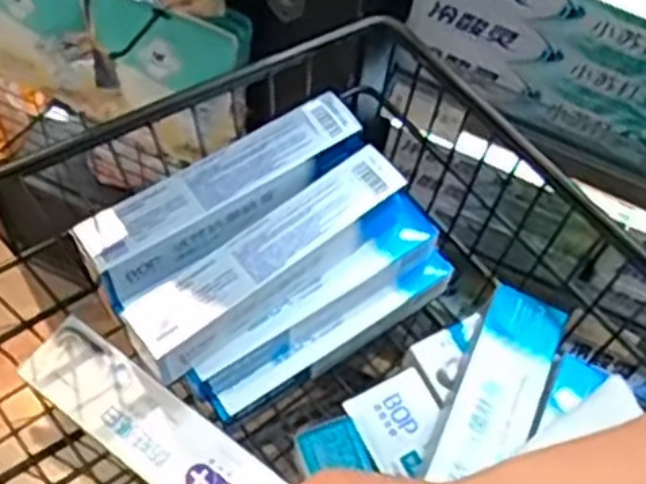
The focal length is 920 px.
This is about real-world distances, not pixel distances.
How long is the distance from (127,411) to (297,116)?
0.738ft

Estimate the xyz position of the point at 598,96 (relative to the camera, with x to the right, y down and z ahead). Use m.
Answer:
(0.217, -0.115, 0.726)

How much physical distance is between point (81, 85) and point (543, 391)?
1.641 feet

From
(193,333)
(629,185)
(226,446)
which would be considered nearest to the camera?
(193,333)

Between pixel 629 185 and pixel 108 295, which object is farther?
pixel 629 185

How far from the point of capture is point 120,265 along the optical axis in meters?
0.557

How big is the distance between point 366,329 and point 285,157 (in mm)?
149

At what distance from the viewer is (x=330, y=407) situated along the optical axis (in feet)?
4.084

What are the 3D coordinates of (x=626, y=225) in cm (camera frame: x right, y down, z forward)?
(26.9, -1.5, 82.0)

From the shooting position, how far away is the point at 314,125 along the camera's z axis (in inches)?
23.96

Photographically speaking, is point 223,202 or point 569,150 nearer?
point 223,202

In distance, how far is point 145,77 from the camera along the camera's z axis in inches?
30.94

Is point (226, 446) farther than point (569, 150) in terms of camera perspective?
No

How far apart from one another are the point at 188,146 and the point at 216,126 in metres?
0.040

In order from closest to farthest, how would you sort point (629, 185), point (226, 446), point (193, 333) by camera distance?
point (193, 333) < point (226, 446) < point (629, 185)

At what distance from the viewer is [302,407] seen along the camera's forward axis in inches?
48.77

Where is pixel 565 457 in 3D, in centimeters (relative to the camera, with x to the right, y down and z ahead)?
(8.7, 7.7, 33.3)

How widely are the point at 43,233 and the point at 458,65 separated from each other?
522 mm

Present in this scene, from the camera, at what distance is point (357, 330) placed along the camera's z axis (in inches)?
25.67

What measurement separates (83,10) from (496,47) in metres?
0.342

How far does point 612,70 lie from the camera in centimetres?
69.6

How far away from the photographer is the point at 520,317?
0.623 m

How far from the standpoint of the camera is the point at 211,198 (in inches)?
22.74
